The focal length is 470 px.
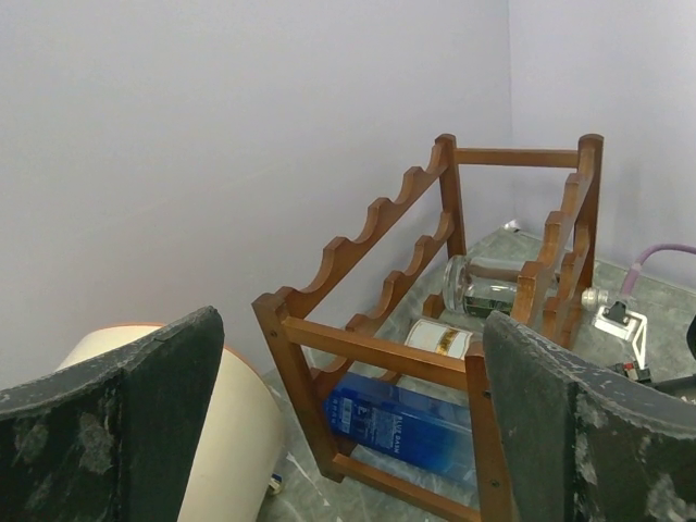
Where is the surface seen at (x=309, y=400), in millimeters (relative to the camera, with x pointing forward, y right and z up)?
(481, -39, -143)

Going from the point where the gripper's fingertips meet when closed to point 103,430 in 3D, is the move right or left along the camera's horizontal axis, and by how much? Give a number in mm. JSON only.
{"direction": "left", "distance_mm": 45}

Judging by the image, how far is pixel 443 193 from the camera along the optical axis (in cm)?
74.5

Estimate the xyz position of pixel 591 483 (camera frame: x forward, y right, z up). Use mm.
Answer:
(75, 40, -37)

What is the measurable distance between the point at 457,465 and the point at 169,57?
54.7 cm

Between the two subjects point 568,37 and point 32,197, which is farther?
point 568,37

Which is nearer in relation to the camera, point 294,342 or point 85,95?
point 294,342

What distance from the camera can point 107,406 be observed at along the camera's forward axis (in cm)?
8.6

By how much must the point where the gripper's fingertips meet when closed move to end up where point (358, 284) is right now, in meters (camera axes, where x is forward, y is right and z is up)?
(0.644, 0.017, -0.021)

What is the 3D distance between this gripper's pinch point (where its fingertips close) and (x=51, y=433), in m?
0.09

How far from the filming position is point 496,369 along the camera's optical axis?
13.1cm

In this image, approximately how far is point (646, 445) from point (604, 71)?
2.633 ft

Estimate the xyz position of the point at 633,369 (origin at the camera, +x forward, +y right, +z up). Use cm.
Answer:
(38.6, 24.4, -9.2)

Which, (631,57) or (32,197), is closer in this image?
(32,197)

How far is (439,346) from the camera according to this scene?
0.59 m

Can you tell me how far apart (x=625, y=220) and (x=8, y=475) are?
89.0 centimetres

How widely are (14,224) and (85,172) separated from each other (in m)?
0.09

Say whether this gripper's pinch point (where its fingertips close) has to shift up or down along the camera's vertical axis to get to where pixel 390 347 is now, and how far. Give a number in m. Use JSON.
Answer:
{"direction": "down", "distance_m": 0.050}

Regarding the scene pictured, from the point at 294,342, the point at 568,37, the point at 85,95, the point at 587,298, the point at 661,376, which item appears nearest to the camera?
the point at 294,342

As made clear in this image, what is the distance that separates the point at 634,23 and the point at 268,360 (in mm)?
733

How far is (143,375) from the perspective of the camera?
0.10 m

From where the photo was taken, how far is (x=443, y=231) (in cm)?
73.1

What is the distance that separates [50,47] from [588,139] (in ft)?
2.02

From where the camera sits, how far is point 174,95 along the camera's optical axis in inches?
21.85

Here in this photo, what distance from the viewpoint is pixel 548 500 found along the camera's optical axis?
0.09 metres

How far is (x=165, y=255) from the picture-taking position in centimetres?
60.8

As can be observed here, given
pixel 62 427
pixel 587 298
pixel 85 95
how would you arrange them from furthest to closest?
1. pixel 587 298
2. pixel 85 95
3. pixel 62 427
